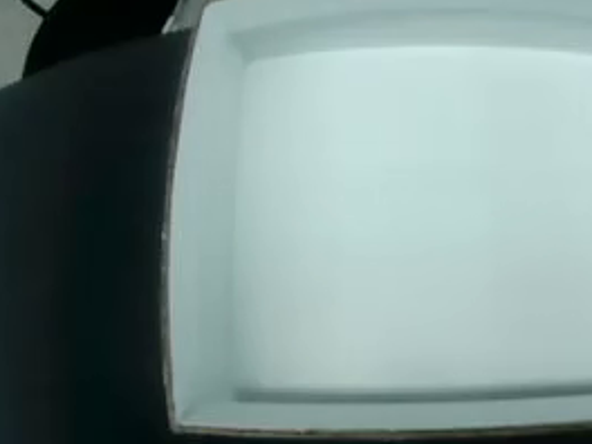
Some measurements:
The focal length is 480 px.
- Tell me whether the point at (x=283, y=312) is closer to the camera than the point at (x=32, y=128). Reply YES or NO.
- YES
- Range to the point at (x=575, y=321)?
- Its depth is about 0.299m.
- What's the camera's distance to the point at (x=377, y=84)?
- Roughly 0.376m from the viewpoint.
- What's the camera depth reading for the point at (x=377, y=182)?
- Depth: 0.359m.
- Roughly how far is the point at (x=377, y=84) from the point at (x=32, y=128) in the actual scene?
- My estimate is 0.382m.
